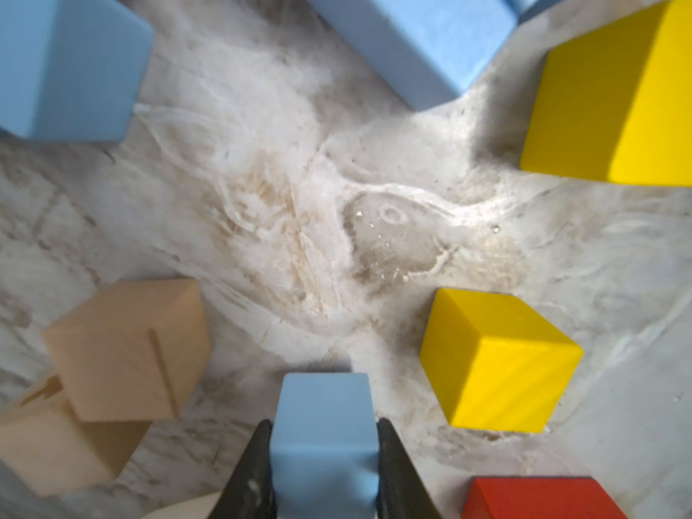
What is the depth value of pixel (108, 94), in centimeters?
6.8 cm.

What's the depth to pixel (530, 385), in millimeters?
83 mm.

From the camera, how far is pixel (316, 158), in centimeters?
8.7 cm.

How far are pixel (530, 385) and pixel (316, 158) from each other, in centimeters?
8.5 cm.

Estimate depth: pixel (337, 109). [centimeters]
8.4 cm.

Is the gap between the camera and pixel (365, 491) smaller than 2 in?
Nope.

